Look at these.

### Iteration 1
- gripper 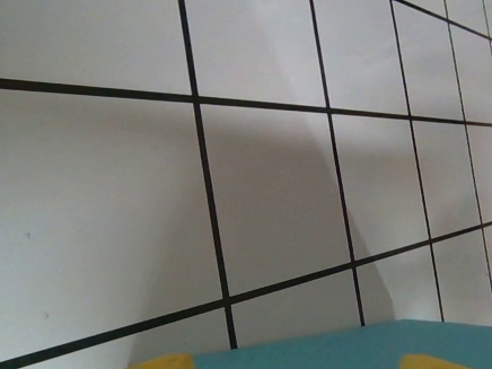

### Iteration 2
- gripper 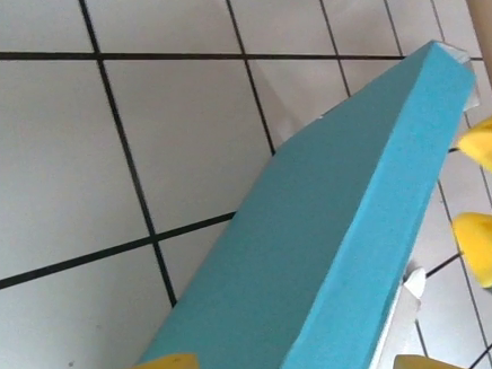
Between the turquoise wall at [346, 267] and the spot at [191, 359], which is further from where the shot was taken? turquoise wall at [346, 267]
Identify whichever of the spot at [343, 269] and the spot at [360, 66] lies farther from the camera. spot at [360, 66]
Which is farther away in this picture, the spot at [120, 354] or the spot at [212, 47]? spot at [212, 47]
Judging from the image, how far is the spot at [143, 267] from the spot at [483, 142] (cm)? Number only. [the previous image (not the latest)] 38.0
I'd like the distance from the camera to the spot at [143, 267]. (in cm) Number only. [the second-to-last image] 19.4
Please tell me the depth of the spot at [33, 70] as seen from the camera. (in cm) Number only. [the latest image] 22.4
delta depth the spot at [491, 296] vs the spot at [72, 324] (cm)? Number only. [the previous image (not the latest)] 22.3
